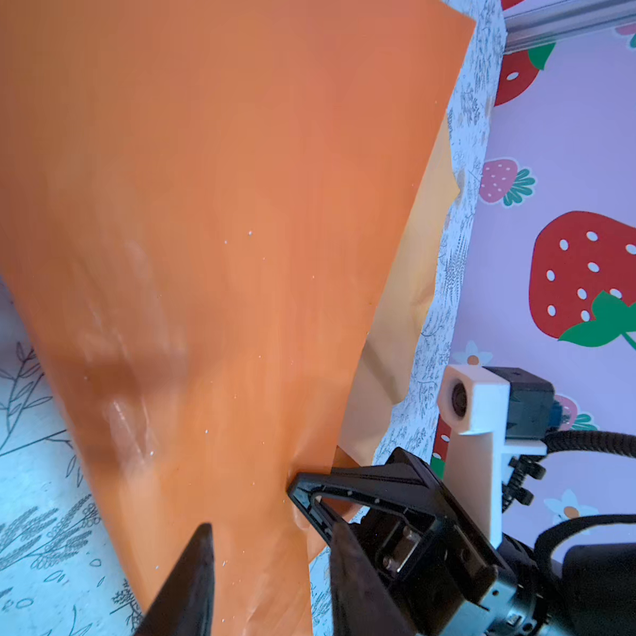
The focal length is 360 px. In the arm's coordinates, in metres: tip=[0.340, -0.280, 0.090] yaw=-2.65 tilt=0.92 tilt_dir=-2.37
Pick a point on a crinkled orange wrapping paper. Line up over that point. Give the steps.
Crinkled orange wrapping paper: pixel (188, 152)
Spot straight below the gripper: (128, 452)
Offset right in the image ≈ 0.017 m
Offset up in the image ≈ 0.098 m
Image right, in the arm's axes = (cos(yaw), sin(yaw)) = (cos(-2.65), sin(-2.65)) = (-0.882, -0.472)
Image up, in the arm's axes = (-sin(yaw), cos(yaw)) = (0.472, -0.882)
Move = offset right × image right + offset up × image up = 0.017 × (-0.882, -0.472) + 0.098 × (0.472, -0.882) = (0.031, -0.094) m
New position = tip + move = (0.340, -0.280) + (0.031, -0.094) = (0.371, -0.374) m
Length of the move = √(0.031² + (-0.094)²) = 0.099 m
Lined up before moving (within 0.02 m)? 0.099 ≥ 0.02, so no
